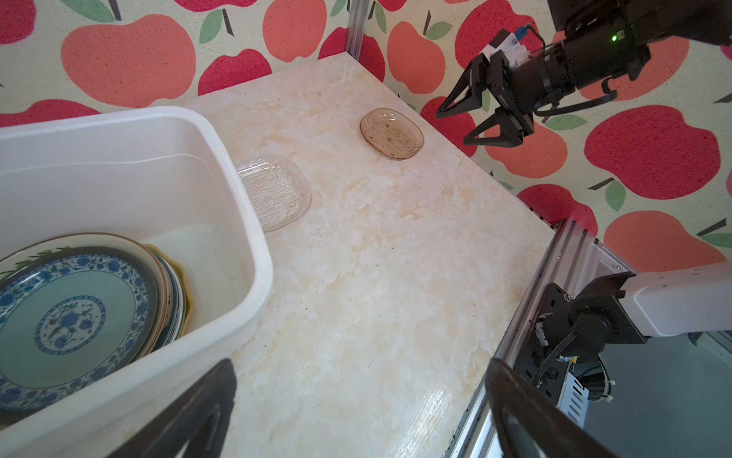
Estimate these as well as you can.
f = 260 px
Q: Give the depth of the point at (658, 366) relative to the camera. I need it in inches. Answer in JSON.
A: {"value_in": 18.5}
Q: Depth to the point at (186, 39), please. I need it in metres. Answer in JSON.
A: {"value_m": 0.468}
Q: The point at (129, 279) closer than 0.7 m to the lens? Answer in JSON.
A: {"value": true}
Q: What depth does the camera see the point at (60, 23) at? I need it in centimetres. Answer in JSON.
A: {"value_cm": 35.0}
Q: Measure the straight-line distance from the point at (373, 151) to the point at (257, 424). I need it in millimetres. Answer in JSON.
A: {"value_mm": 480}
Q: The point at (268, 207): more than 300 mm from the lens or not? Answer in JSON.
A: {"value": true}
